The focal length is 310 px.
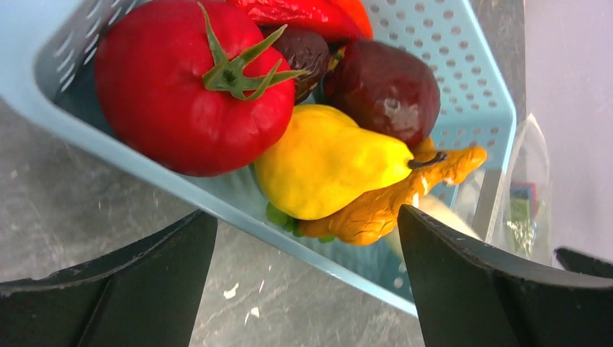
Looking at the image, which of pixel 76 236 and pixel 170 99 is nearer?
pixel 170 99

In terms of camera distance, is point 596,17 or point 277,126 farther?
point 596,17

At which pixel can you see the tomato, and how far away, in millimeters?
[181, 87], 111 millimeters

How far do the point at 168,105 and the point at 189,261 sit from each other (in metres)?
0.057

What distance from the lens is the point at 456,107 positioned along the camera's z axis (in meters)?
0.298

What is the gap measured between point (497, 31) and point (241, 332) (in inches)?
21.32

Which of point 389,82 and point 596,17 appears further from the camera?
point 596,17

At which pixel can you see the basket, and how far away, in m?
[463, 66], 0.260 m

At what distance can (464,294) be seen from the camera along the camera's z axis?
0.285 ft

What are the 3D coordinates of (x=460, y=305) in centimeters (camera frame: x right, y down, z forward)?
(4.3, 3.8, 9.0)

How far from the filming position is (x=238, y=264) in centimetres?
20.2

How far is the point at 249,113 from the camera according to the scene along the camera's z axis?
0.412ft

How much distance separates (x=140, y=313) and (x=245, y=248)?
0.122 meters

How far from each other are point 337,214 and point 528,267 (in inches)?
4.01

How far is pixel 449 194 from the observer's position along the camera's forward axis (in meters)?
0.276

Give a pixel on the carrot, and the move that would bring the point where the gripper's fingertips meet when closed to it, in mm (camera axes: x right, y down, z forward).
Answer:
(376, 210), offset (36, 0, 15)

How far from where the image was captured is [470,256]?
8.7cm

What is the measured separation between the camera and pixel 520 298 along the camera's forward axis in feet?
0.210

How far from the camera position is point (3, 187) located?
0.430ft

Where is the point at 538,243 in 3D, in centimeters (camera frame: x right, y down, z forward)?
(44.0, 13.5, 59.9)
